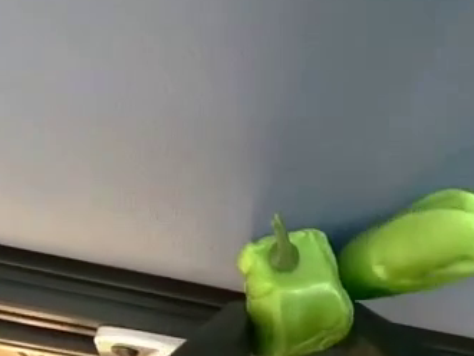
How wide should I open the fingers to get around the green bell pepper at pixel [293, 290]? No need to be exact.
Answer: 2cm
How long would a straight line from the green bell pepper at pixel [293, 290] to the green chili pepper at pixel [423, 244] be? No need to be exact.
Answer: 3cm
